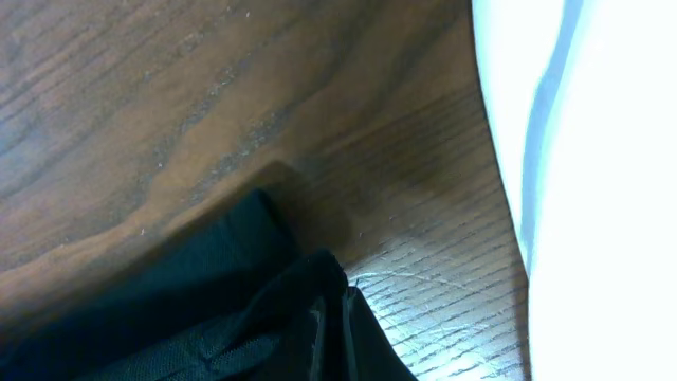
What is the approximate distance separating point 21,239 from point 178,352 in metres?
0.092

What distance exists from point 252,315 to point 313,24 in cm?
11.5

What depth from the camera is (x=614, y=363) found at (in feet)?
0.379

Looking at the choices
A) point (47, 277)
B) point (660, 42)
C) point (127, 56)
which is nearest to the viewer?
point (660, 42)

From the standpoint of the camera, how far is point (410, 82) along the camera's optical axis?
12.1cm

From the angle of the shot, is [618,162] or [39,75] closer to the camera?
[618,162]

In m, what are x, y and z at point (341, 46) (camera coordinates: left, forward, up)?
(-0.002, 0.124, 0.052)

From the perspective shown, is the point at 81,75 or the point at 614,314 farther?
the point at 81,75

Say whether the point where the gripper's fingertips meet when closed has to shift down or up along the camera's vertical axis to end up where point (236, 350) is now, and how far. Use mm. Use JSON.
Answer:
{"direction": "down", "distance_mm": 32}

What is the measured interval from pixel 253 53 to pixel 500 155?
0.318 ft

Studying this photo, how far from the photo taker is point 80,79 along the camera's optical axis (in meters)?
0.143

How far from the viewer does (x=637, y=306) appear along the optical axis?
0.112 meters

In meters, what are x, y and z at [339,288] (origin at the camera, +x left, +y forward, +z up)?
(-0.001, 0.132, -0.038)

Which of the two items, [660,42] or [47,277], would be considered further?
[47,277]

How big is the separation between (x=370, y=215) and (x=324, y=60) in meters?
0.059

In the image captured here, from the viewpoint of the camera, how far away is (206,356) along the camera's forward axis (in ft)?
0.472

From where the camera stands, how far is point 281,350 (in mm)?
61

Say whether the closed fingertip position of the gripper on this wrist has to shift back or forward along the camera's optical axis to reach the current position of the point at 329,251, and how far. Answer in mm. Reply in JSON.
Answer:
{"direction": "forward", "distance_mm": 38}

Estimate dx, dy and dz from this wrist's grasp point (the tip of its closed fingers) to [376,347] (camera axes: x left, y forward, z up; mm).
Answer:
(-8, -32, 6)

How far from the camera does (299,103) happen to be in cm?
12.9

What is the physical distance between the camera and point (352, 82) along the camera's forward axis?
124 millimetres

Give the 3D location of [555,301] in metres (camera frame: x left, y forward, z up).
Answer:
(-0.076, 0.117, -0.038)

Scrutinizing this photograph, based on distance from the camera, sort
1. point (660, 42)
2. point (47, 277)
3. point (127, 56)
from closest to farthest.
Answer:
point (660, 42), point (127, 56), point (47, 277)

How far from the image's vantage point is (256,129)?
133 mm

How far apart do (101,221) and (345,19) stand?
0.133 meters

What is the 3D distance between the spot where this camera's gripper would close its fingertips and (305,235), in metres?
0.044

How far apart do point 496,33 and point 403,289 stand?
95mm
